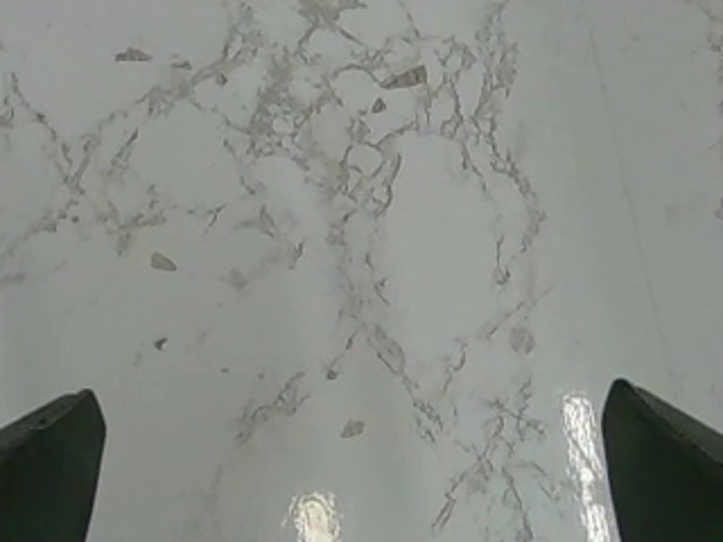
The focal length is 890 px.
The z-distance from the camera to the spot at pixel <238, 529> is 34.3 cm.
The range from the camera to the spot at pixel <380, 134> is 41.1 cm.
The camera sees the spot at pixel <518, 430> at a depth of 39.6 cm.
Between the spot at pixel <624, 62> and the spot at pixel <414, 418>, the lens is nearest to the spot at pixel <414, 418>.
